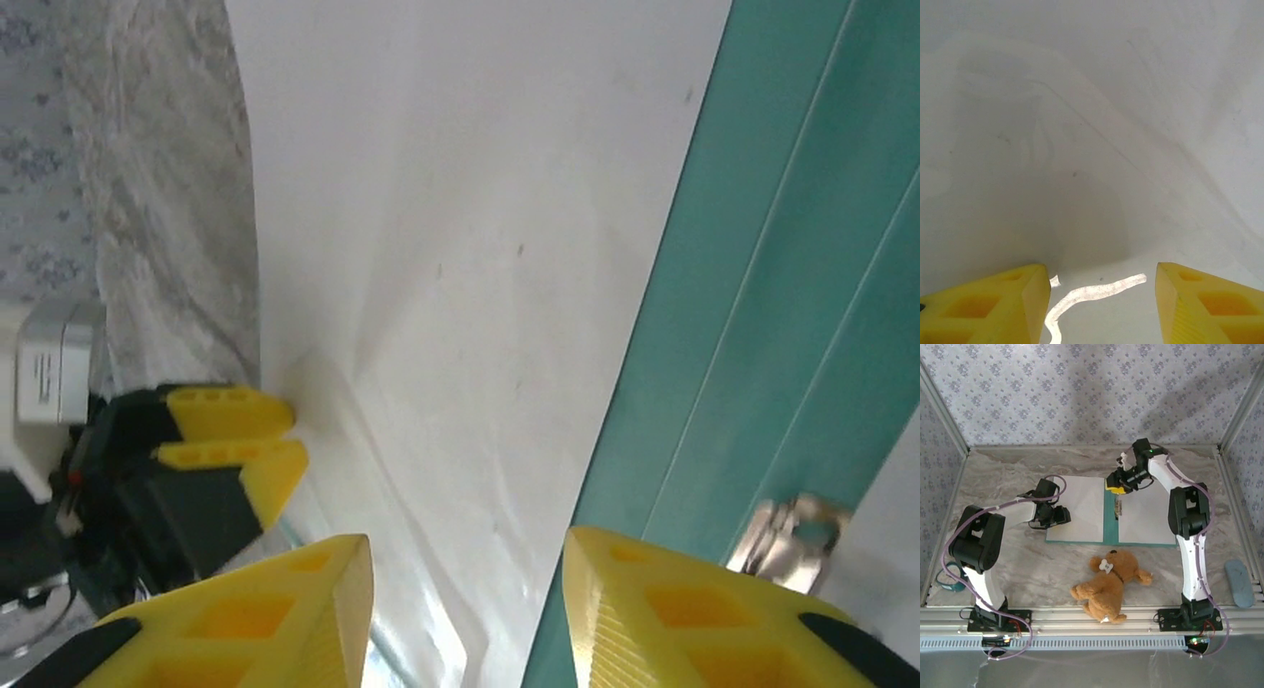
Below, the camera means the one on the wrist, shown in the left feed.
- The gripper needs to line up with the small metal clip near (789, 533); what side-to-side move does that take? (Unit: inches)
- right: 2.9 in
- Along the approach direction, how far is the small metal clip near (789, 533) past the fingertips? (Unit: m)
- 0.025 m
